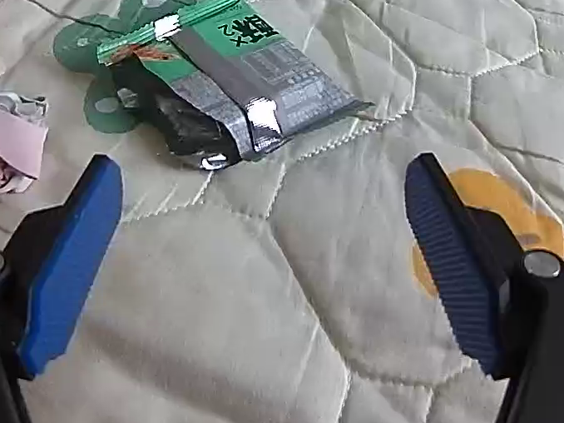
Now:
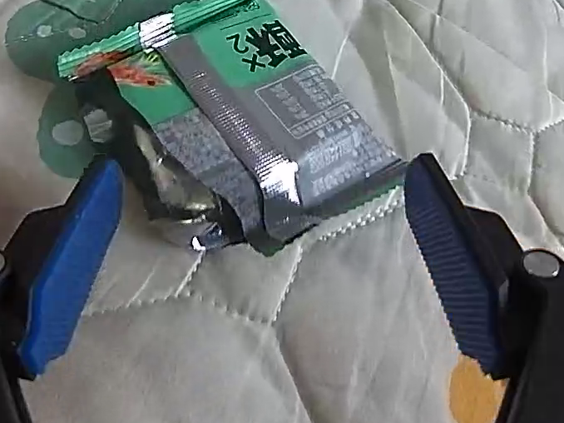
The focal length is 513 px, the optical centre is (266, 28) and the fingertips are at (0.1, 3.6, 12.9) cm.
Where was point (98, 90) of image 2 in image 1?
[127, 71]
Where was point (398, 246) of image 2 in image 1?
[361, 159]
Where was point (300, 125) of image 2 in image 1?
[274, 76]
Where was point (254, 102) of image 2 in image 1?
[241, 64]
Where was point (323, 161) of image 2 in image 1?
[294, 100]
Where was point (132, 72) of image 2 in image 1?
[151, 52]
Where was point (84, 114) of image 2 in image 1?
[117, 91]
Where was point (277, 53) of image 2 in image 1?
[256, 34]
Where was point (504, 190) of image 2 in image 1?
[448, 118]
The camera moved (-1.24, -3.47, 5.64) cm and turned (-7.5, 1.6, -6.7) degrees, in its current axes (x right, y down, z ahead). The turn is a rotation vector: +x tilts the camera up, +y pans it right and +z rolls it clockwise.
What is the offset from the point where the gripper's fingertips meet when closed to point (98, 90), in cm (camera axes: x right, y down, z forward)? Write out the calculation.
Match in image 1: (127, 71)
Lens distortion: small
With the camera's turn undone = (127, 71) rotated by (7.5, -1.6, 6.7) degrees = (111, -14)
Parallax in y = -14 − 90 = -104 px
Pixels from centre = -14 − 28 = -42 px
Depth = (focal length × move down − pixels from centre × move ahead) / parallax = (513 × (-3.47) − (-42) × 5.64) / (-104) = (-1780.11 − (-236.88)) / (-104) = -1543.23 / (-104) = 14.8 cm
Right of the camera ≈ -5.1 cm
Down from the camera ≈ 1.9 cm
From the fingertips = (right, down, depth) − fingertips = (-5.1, 1.9, 14.8) − (0.1, 3.6, 12.9) = (-5.2, -1.7, 1.9) cm
Between the fingers? no
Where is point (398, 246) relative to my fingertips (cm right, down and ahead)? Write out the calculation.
Match in image 1: (361, 159)
Lens distortion: too large to triangulate
Depth by eye ≈ 13.5 cm
Right of the camera ≈ 3.8 cm
Down from the camera ≈ 6.3 cm
From the fingertips = (right, down, depth) − fingertips = (3.8, 6.3, 13.5) − (0.1, 3.6, 12.9) = (3.7, 2.7, 0.6) cm
Between the fingers? no
